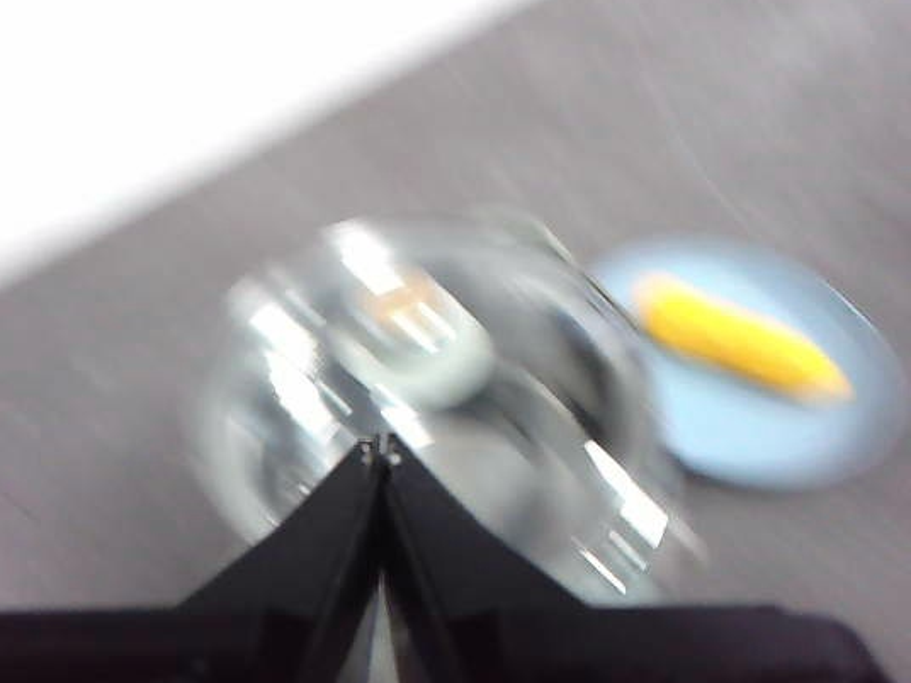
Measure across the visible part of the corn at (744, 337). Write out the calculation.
Actual size ~ 4.3 cm
Edges: (731, 371), (755, 313)
Size in pixels = sqrt((755 - 731)**2 + (371 - 313)**2) = 63 px
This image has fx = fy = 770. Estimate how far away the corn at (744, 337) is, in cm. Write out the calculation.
Depth = focal length * actual size / size in pixels = 770 * 4.3 / 63 = 52.6 cm
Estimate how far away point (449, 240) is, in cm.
47.8
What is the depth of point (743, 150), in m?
0.715
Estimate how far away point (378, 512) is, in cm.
11.1
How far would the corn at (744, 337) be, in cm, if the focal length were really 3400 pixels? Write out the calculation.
Depth = focal length * actual size / size in pixels = 3400 * 4.3 / 63 = 232.1 cm
